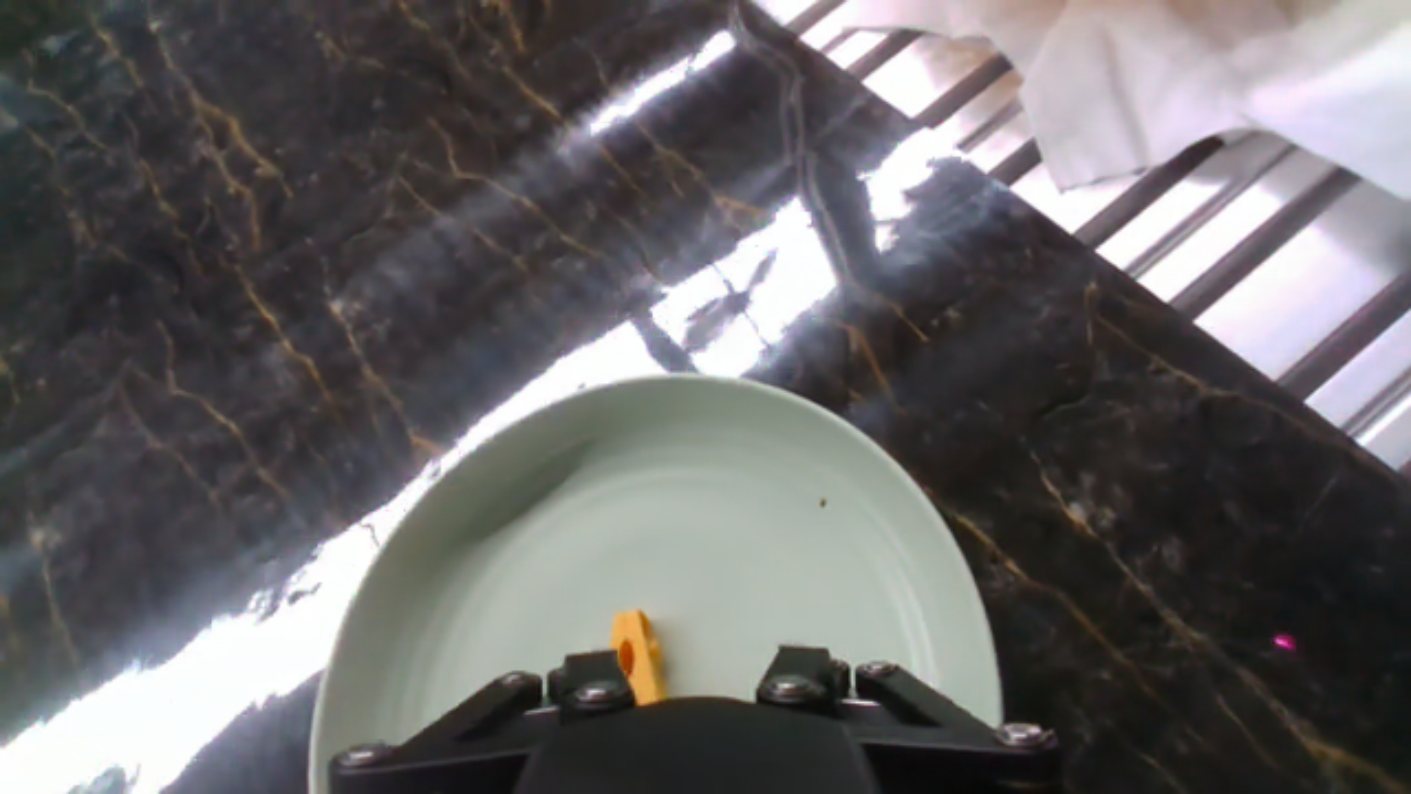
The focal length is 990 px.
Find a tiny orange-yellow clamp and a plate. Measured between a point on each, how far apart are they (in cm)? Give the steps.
Tiny orange-yellow clamp: at (633, 640), depth ≈ 29.8 cm
Plate: at (688, 499), depth ≈ 32.4 cm
Offset across the image ≈ 4.2 cm
Depth offset = 32.4 - 29.8 = 2.6 cm
Straight-line distance = √(offset across the image² + depth offset²) = √(4.2² + 2.6²) = 4.9 cm
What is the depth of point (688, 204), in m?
0.39
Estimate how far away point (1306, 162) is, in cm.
33.0
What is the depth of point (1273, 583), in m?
0.27
